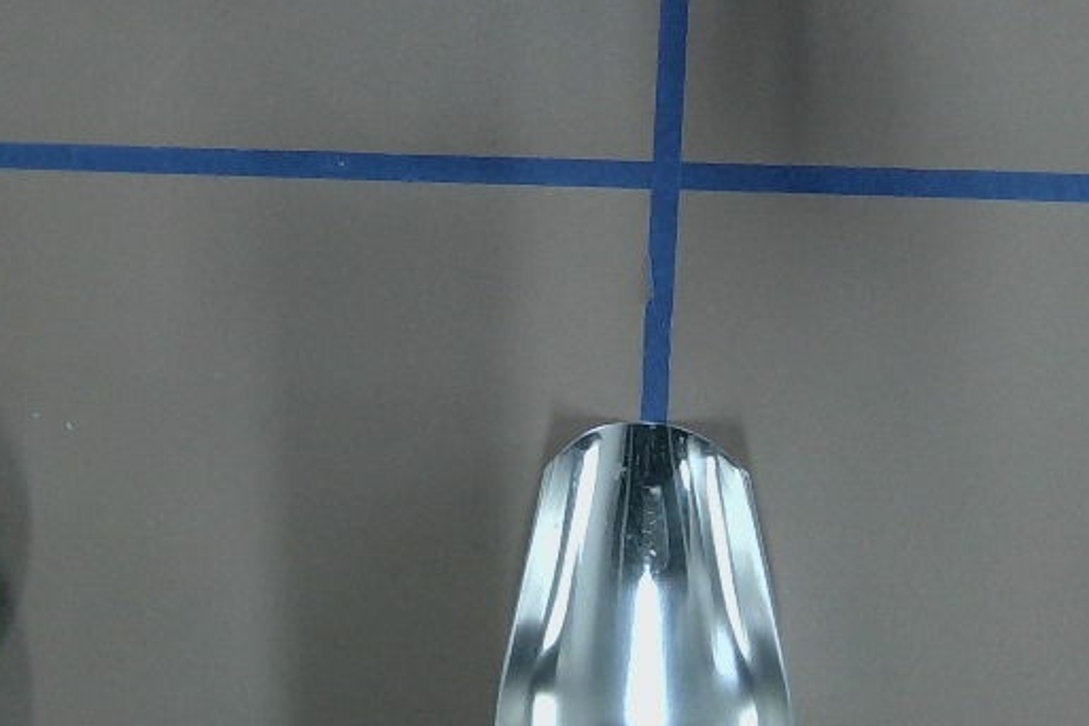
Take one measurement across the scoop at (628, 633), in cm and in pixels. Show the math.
Real span ≈ 9.1 cm
Endpoints: (512, 633), (778, 633)
Apparent span = 778 − 512 = 266 px
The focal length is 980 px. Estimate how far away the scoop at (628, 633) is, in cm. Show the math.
Distance from the camera = focal length × real span ÷ apparent span = 980 × 9.1 ÷ 266 = 33.5 cm
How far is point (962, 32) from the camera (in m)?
0.34
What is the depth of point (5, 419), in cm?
37.4
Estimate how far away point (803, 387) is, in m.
0.35
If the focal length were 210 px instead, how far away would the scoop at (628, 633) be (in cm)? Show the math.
Distance from the camera = focal length × real span ÷ apparent span = 210 × 9.1 ÷ 266 = 7.2 cm
